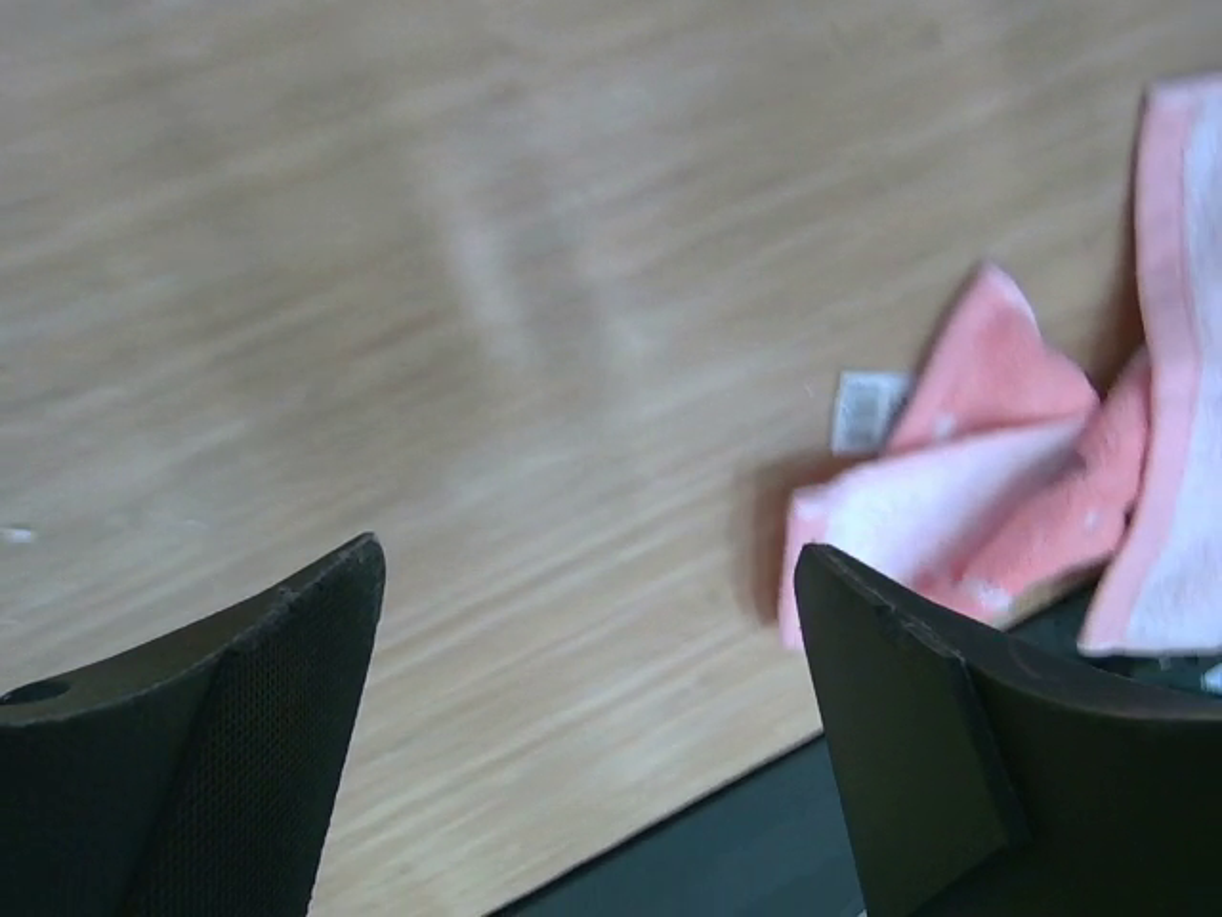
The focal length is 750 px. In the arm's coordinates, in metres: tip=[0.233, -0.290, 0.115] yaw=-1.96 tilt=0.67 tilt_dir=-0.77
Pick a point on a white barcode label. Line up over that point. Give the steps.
White barcode label: pixel (871, 400)
Going straight down, the gripper lands at: (507, 440)
Error right in the picture ≈ 0.137 m
Error up in the picture ≈ 0.008 m
Picture right, in the arm's axes = (cos(yaw), sin(yaw)) = (cos(-1.96), sin(-1.96)) = (-0.379, -0.925)
Picture up, in the arm's axes = (-sin(yaw), cos(yaw)) = (0.925, -0.379)
Move = error right × picture right + error up × picture up = 0.137 × (-0.379, -0.925) + 0.008 × (0.925, -0.379) = (-0.045, -0.130) m
New position = tip + move = (0.233, -0.290) + (-0.045, -0.130) = (0.188, -0.420) m
Length of the move = √((-0.045)² + (-0.130)²) = 0.138 m
Lined up already (within 0.02 m)? 0.138 ≥ 0.02, so no
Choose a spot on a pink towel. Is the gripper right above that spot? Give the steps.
Pink towel: pixel (1007, 482)
Going straight down, the gripper lands at: (507, 440)
Error right in the picture ≈ 0.198 m
Error up in the picture ≈ -0.027 m
Picture right, in the arm's axes = (cos(yaw), sin(yaw)) = (cos(-1.96), sin(-1.96)) = (-0.379, -0.925)
Picture up, in the arm's axes = (-sin(yaw), cos(yaw)) = (0.925, -0.379)
Move = error right × picture right + error up × picture up = 0.198 × (-0.379, -0.925) + (-0.027) × (0.925, -0.379) = (-0.100, -0.173) m
New position = tip + move = (0.233, -0.290) + (-0.100, -0.173) = (0.133, -0.463) m
Length of the move = √((-0.100)² + (-0.173)²) = 0.200 m
Lined up (within 0.02 m)? 0.200 ≥ 0.02, so no
